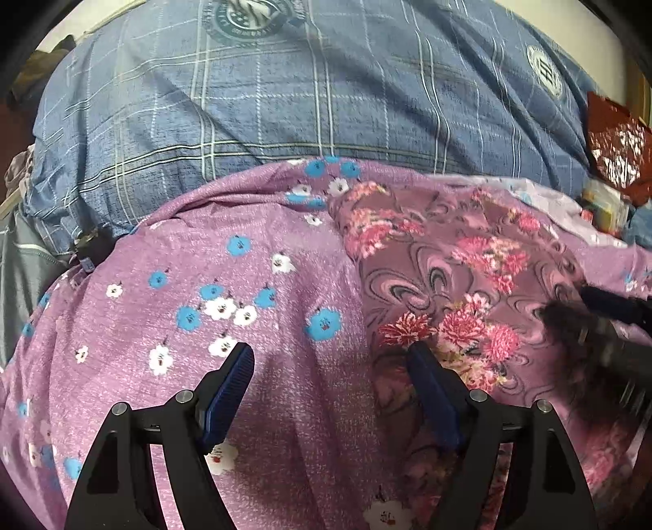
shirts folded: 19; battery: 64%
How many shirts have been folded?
19 shirts
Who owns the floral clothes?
I can't tell who owns them from a photo.
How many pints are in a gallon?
There are 8 pints in a gallon.
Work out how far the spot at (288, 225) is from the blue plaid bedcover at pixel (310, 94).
That's roughly 0.165 meters.
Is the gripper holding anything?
The jaws on the left are open and hold nothing, and the pair on the right doesn't seem to be gripping anything either.
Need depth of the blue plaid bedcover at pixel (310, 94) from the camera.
0.235 meters.
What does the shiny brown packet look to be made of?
It looks like thin plastic or foil wrapping.
